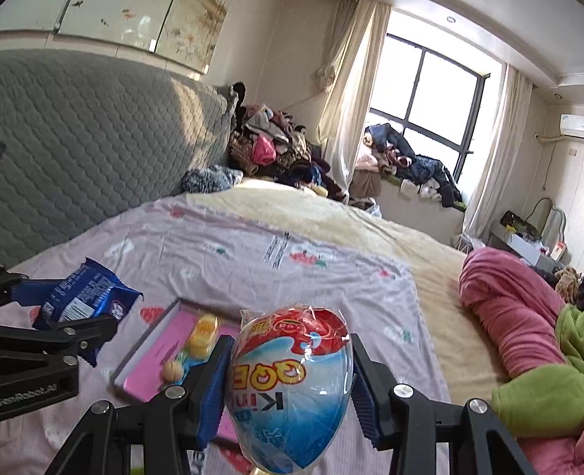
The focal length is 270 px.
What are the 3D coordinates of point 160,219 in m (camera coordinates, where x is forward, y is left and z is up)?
(0.783, 0.423, 0.069)

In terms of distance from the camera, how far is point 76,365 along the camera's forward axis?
77 millimetres

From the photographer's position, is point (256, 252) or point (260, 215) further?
point (260, 215)

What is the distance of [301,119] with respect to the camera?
8.020 ft

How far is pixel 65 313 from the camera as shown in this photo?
0.119 m

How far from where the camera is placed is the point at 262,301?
54.9 centimetres

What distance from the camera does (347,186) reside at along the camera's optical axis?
2460 mm

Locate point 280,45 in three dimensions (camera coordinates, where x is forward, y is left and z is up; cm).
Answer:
(227.5, 11.2, 207.2)

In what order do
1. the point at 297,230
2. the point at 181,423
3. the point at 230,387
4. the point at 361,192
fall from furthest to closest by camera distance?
the point at 361,192 > the point at 297,230 > the point at 230,387 > the point at 181,423

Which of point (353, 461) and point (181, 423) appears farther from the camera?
point (353, 461)

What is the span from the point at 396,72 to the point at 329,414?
3692mm

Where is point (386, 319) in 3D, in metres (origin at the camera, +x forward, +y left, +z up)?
(0.593, -0.234, -0.196)

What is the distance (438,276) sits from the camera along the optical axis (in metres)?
0.972

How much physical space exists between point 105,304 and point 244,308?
0.385 metres

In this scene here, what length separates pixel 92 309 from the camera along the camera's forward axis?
0.130 metres

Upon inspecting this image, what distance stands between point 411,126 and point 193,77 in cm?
266.3

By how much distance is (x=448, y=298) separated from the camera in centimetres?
80.8

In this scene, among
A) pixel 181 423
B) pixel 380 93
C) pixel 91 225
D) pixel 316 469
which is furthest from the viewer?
pixel 380 93

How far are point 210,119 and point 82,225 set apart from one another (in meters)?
0.994

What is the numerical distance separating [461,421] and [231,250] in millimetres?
705

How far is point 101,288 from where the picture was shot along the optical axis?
14.4cm

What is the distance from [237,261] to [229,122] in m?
1.270
